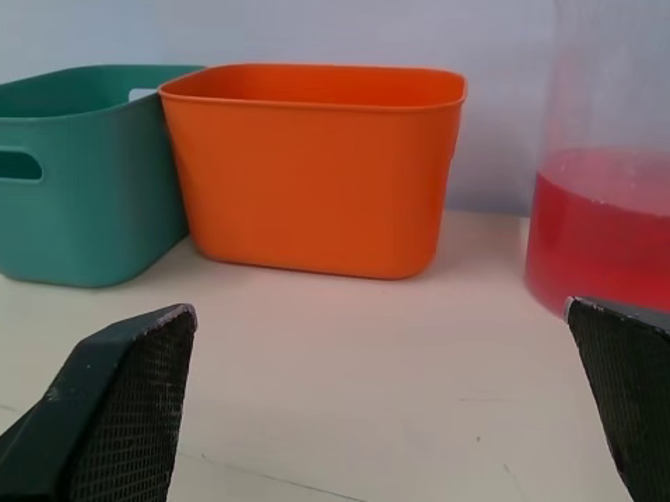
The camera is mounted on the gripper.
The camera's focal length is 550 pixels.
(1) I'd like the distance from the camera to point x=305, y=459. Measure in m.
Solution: Estimated at 0.279 m.
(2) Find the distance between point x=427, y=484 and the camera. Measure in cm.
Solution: The depth is 26.2 cm.
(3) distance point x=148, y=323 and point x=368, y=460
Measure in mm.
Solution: It's about 222 mm.
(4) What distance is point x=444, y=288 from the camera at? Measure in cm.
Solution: About 44.1 cm from the camera.
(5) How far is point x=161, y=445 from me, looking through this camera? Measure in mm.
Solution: Roughly 78 mm.
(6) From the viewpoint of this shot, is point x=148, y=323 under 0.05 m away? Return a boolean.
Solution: false
